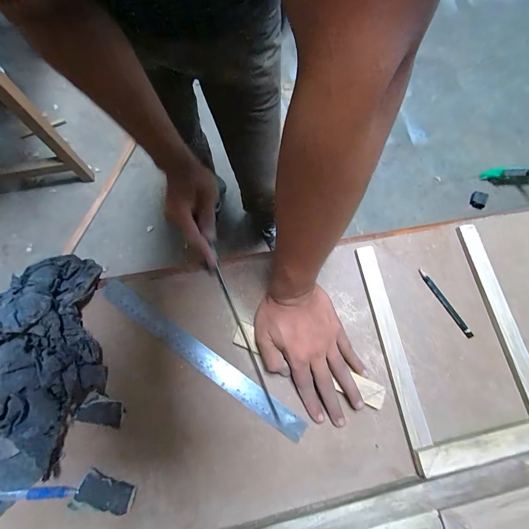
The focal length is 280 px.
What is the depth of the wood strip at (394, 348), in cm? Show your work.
Edge pixels: (362, 247), (423, 448)
Actual span across the view ≈ 28.4 cm
Span in the image = sqrt((423 - 362)^2 + (448 - 247)^2) = 210 px
Distance = focal length * actual span / span in the image = 280 * 28.4 / 210 = 37.9 cm
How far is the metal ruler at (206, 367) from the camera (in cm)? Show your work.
Edge pixels: (103, 284), (302, 434)
Actual span across the view ≈ 33.1 cm
Span in the image = sqrt((302 - 103)^2 + (434 - 284)^2) = 249 px
Distance = focal length * actual span / span in the image = 280 * 33.1 / 249 = 37.2 cm
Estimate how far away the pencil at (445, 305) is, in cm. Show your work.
Edge pixels: (419, 269), (471, 337)
Actual span across the view ≈ 12.2 cm
Span in the image = sqrt((471 - 419)^2 + (337 - 269)^2) = 86 px
Distance = focal length * actual span / span in the image = 280 * 12.2 / 86 = 39.7 cm
